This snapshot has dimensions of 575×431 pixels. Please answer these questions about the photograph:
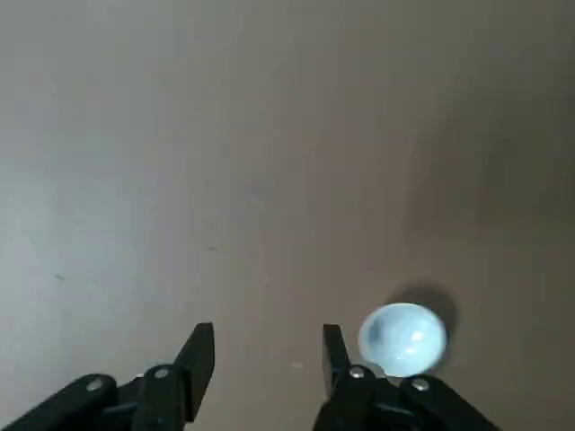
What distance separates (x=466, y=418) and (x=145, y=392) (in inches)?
3.30

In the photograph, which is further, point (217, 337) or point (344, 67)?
point (217, 337)

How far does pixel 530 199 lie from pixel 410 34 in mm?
162

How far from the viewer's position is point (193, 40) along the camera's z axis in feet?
0.89

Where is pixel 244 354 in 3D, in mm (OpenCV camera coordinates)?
(-40, 125, 315)

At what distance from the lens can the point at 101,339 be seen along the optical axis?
0.32m

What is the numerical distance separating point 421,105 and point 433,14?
0.07 meters

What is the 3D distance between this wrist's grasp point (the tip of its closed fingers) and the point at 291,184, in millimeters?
155

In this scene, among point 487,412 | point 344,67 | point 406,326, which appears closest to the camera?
point 344,67

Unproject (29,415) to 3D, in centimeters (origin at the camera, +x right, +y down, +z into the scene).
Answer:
(-6.6, 5.1, 8.9)

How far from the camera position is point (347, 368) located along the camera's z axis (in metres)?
0.11

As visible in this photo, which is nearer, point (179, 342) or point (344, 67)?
point (344, 67)

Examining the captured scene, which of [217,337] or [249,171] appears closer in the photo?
[249,171]

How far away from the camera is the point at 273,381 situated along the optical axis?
1.045ft

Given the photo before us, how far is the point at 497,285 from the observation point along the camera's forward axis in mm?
292

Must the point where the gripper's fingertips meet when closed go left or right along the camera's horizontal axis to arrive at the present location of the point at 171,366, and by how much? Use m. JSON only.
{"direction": "left", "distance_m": 0.029}

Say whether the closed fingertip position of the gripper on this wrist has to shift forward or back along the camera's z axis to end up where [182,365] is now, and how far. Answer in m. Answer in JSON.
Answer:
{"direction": "back", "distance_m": 0.043}

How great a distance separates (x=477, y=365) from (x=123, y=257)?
1.074ft

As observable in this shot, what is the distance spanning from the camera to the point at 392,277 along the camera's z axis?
0.30 m

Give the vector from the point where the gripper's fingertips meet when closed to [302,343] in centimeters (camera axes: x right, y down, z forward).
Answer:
(2.1, 5.9, 15.5)

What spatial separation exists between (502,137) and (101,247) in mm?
346

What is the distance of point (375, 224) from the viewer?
288 millimetres

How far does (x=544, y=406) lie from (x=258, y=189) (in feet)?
1.04

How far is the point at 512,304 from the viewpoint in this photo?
294mm

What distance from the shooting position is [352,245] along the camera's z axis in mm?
293

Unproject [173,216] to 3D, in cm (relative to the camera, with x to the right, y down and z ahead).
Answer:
(-9.8, 0.0, 29.7)

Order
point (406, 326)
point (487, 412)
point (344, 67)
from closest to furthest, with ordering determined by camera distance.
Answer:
point (344, 67) < point (406, 326) < point (487, 412)
